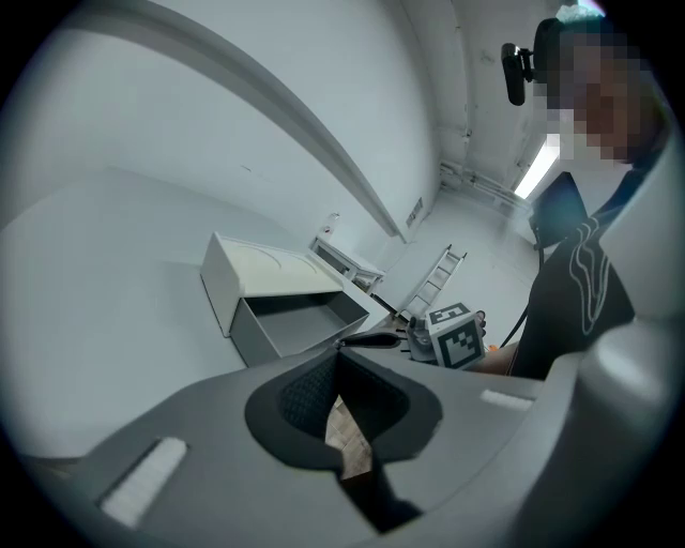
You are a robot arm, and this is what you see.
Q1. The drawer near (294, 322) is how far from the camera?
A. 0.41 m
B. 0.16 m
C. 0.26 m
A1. C. 0.26 m

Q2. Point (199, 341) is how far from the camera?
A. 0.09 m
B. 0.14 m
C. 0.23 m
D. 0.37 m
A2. B. 0.14 m

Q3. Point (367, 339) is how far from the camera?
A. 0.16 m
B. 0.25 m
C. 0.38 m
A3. B. 0.25 m

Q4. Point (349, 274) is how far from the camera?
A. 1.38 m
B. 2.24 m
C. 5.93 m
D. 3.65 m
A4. A. 1.38 m

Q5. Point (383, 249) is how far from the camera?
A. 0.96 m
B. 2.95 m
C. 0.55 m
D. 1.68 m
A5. B. 2.95 m

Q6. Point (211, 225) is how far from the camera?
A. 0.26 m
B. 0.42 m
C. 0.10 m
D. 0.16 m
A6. B. 0.42 m

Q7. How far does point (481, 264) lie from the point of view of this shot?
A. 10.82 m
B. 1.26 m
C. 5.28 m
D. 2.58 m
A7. D. 2.58 m

